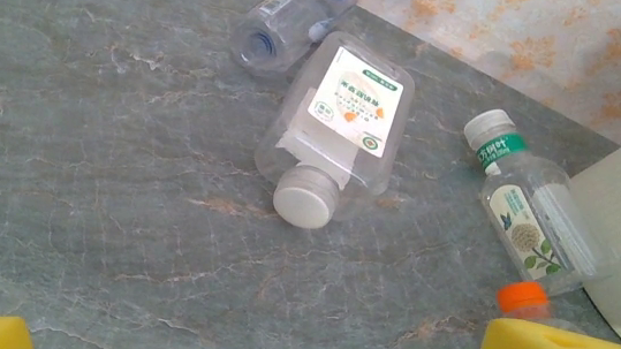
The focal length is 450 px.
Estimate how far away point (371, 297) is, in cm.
30.9
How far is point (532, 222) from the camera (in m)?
0.355
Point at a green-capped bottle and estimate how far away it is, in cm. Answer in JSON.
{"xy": [551, 243], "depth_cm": 34.4}
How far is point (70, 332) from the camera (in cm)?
22.8
